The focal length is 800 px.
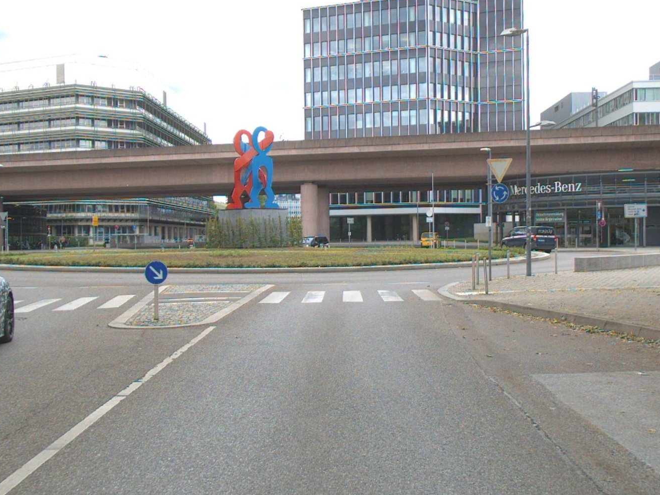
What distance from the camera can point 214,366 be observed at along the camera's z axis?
961 cm

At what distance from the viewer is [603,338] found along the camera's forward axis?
11888mm

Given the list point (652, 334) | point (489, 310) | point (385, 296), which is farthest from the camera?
point (385, 296)

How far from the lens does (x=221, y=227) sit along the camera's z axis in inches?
2012

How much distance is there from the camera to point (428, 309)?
684 inches

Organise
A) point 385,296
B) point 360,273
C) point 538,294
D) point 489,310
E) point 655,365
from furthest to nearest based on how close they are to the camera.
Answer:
point 360,273
point 385,296
point 538,294
point 489,310
point 655,365

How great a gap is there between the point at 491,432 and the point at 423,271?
2806 centimetres

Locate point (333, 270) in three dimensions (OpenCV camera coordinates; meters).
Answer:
(0.15, 0.95, 34.23)

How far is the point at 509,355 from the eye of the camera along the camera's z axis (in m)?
10.6

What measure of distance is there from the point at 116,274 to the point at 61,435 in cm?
2755

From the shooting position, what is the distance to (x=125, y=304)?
1933 cm

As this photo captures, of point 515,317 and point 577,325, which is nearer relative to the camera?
point 577,325

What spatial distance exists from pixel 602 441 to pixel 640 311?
8.35 meters

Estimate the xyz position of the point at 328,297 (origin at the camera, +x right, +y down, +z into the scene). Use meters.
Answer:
(-0.05, 1.24, 20.95)

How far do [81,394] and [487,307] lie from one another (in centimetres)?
1115

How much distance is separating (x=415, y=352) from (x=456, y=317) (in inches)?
201

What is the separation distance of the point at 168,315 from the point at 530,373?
27.1 feet

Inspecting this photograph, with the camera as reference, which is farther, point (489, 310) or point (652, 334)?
point (489, 310)

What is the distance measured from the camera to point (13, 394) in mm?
8090

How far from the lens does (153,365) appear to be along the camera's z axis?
9739 mm

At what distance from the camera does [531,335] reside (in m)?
12.5

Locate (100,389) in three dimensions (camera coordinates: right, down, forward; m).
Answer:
(-2.30, 1.36, 8.09)

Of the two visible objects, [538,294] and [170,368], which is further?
[538,294]
